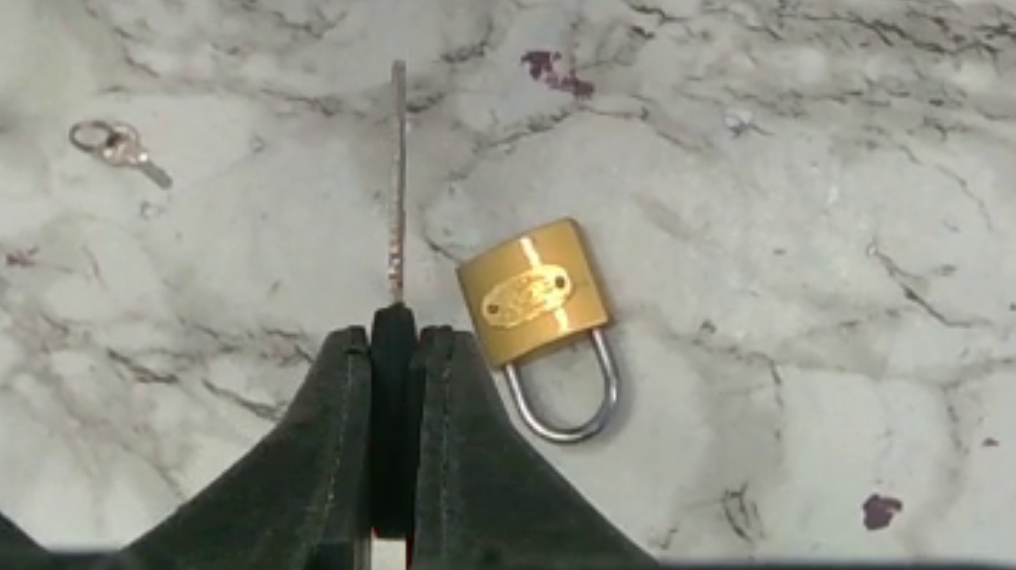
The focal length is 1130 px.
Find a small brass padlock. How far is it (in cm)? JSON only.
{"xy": [531, 289], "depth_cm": 30.6}
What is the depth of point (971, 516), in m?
0.261
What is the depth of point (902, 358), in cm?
27.5
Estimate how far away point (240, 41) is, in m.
0.379
